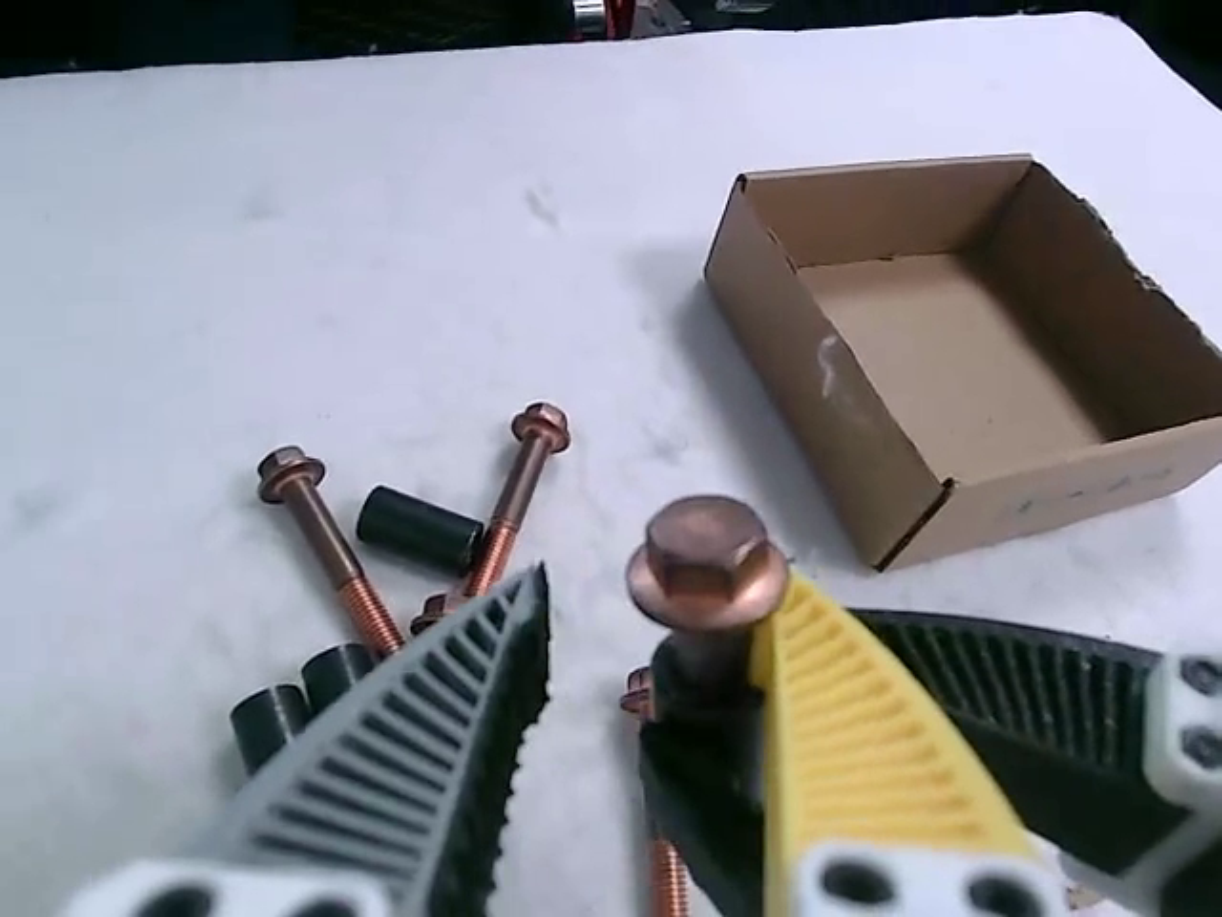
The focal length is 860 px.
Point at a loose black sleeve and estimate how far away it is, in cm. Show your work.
Position in the image: (422, 530)
Endpoints: (361, 509), (475, 552)
Span in the image = √((475 - 361)² + (552 - 509)²) = 122 px
Actual span ≈ 3.6 cm
Distance from the camera = focal length · actual span / span in the image = 860 · 3.6 / 122 = 25.4 cm
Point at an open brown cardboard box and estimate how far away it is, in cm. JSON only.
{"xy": [812, 409], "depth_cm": 30.2}
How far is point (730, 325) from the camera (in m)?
0.343
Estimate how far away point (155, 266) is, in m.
0.311
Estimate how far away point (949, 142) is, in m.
0.457
